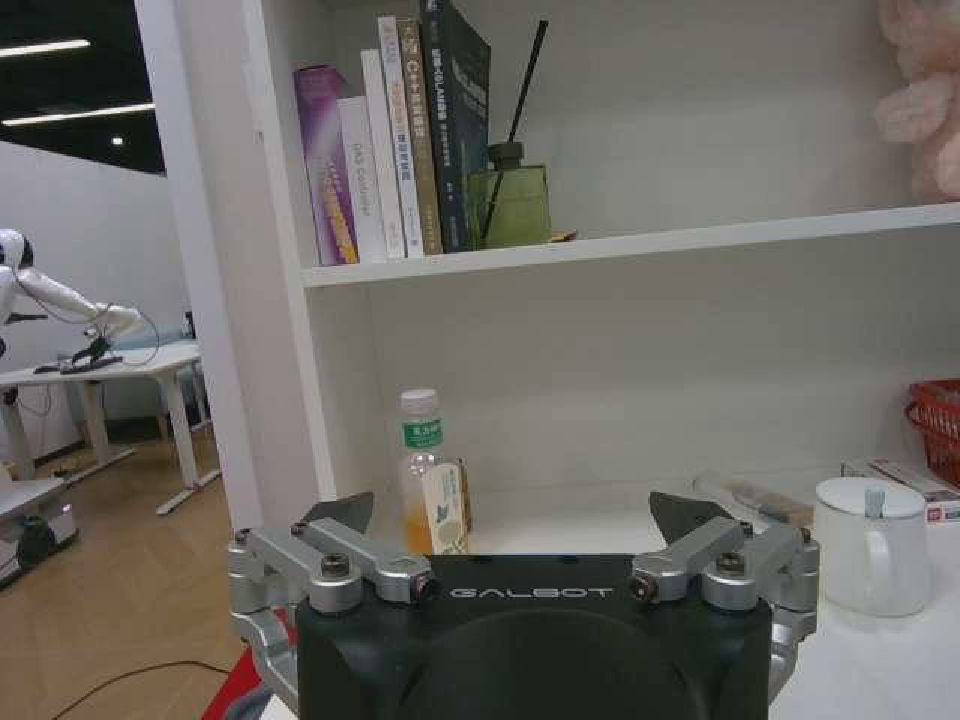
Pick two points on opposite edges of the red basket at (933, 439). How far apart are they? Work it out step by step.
True span ≈ 12.1 cm
Endpoints: (933, 381), (933, 471)
Apparent span = 471 − 381 = 90 px
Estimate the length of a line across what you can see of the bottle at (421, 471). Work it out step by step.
True span ≈ 6.8 cm
Endpoints: (399, 474), (460, 468)
Apparent span = √((460 − 399)² + (474 − 468)²) = 61 px
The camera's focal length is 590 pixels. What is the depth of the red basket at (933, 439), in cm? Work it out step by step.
Distance = focal length × true span ÷ apparent span = 590 × 12.1 ÷ 90 = 79.3 cm
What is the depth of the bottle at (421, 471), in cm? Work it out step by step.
Distance = focal length × true span ÷ apparent span = 590 × 6.8 ÷ 61 = 65.8 cm
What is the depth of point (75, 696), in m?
1.694
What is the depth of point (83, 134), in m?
4.820
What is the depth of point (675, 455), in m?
0.846
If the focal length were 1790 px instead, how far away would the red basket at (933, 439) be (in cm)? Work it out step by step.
Distance = focal length × true span ÷ apparent span = 1790 × 12.1 ÷ 90 = 240.7 cm
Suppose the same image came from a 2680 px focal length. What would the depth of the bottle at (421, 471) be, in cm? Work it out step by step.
Distance = focal length × true span ÷ apparent span = 2680 × 6.8 ÷ 61 = 298.8 cm
